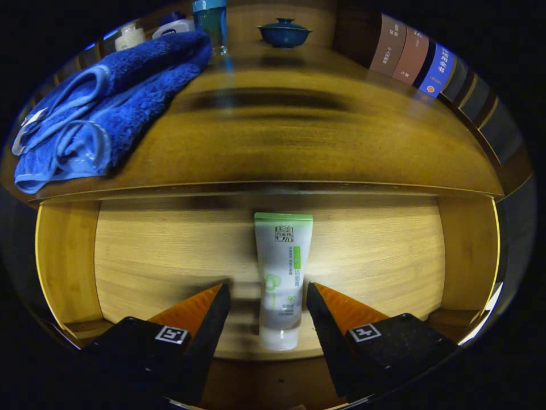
Operator: Give me the depth of the countertop at (298, 148).
Robot: 3.0 inches
Operator: What's the distance to the spot at (215, 238) from the camera position?
Robot: 6.4 inches
Operator: Where along the depth axis is the spot at (361, 172), counting from the camera?
Robot: 2.9 inches
Operator: depth of the spot at (391, 188)
Robot: 2.9 inches
